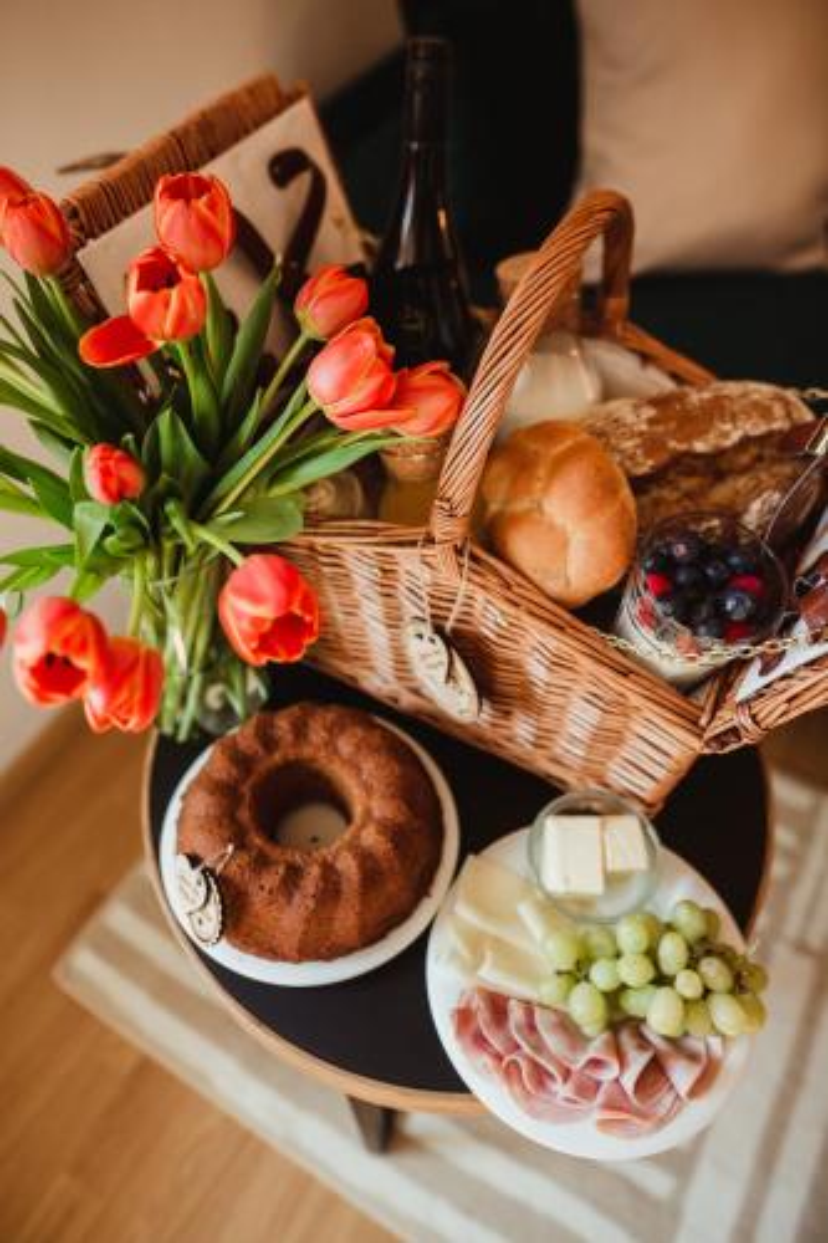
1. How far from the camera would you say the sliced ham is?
745 mm
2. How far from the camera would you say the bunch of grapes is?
754 mm
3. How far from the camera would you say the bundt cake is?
756 mm
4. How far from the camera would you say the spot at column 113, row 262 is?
771 mm
